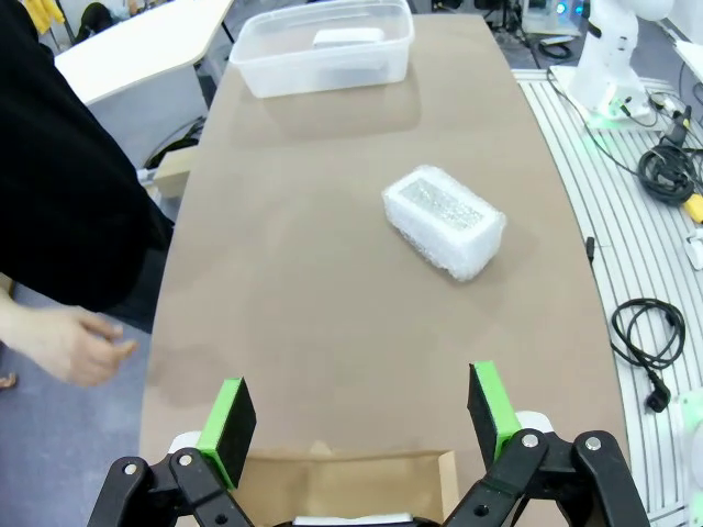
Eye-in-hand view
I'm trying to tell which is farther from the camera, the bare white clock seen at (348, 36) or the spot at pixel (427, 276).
the bare white clock seen at (348, 36)
